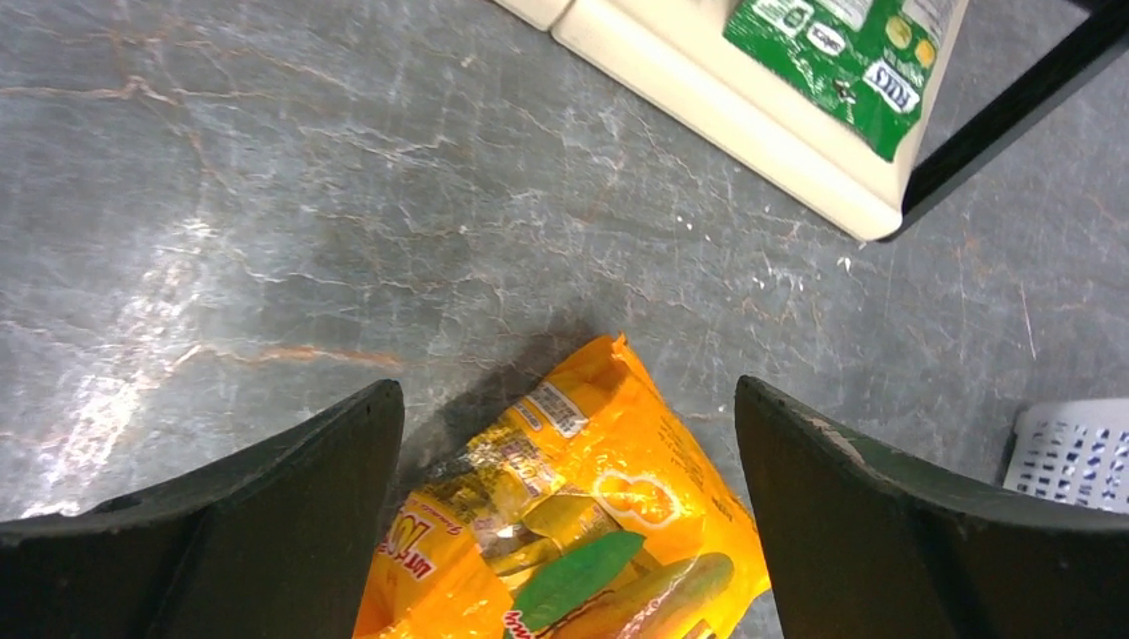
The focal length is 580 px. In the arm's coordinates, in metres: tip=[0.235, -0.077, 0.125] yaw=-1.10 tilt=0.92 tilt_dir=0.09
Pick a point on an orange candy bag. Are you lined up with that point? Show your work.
Orange candy bag: at (574, 533)
Spot straight below the gripper: (451, 352)
Offset right in the picture: about 0.035 m
Offset up in the picture: about -0.070 m
Picture right, in the arm's axes = (cos(yaw), sin(yaw)) = (cos(-1.10), sin(-1.10)) = (0.454, -0.891)
Picture up, in the arm's axes = (-sin(yaw), cos(yaw)) = (0.891, 0.454)
Move = offset right * picture right + offset up * picture up = 0.035 * (0.454, -0.891) + (-0.070) * (0.891, 0.454) = (-0.046, -0.063) m
Goal = tip + move = (0.235, -0.077) + (-0.046, -0.063) = (0.189, -0.140) m
Distance to move = sqrt((-0.046)^2 + (-0.063)^2) = 0.078 m
Lined up (within 0.02 m)? 0.078 >= 0.02, so no
